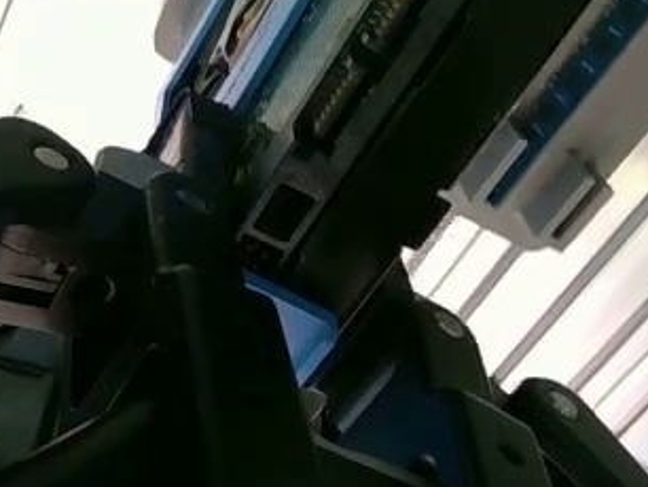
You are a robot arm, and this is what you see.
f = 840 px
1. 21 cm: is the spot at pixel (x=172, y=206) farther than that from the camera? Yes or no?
No.
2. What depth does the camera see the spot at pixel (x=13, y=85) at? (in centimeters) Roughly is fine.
36 cm.
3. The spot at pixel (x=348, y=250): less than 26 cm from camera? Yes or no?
Yes.
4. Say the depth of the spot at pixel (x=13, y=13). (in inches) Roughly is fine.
13 in.
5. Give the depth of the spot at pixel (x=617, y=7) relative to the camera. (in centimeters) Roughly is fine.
35 cm.
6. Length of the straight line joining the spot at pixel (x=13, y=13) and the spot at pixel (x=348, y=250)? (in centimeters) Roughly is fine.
27 cm.
